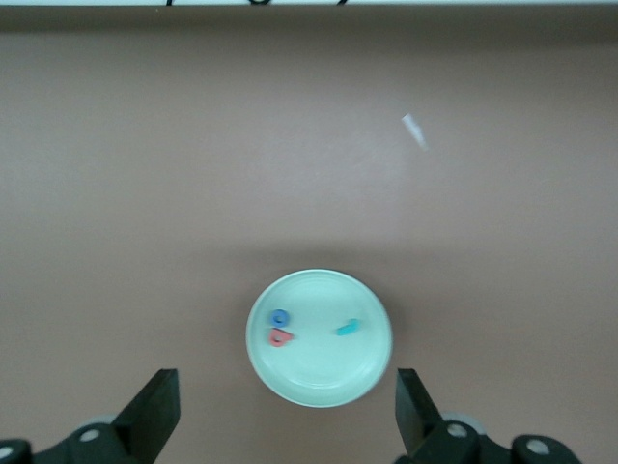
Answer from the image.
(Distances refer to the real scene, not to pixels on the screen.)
Tell me the distance between pixel (577, 16) and pixel (146, 152). 0.602 metres
Camera distance of pixel (220, 225)? 0.535 metres
From pixel (220, 225), how far is the green plate at (319, 382)? 0.266 metres
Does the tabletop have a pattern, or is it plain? It looks plain.
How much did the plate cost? Can't tell from the photo.
From where this photo was taken, how far away is the green plate at (319, 382)? 0.540 metres
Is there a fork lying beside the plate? No, there isn't.
